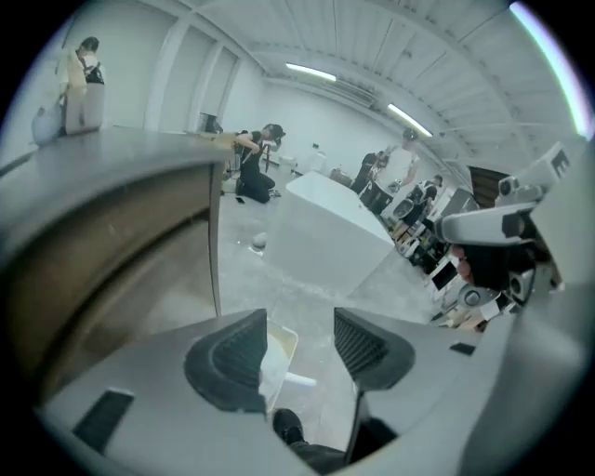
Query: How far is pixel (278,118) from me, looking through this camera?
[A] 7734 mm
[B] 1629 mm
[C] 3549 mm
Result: C
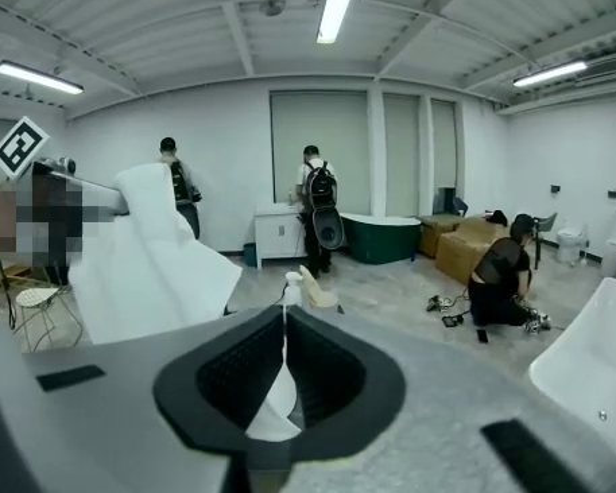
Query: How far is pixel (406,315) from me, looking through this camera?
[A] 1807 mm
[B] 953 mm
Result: A
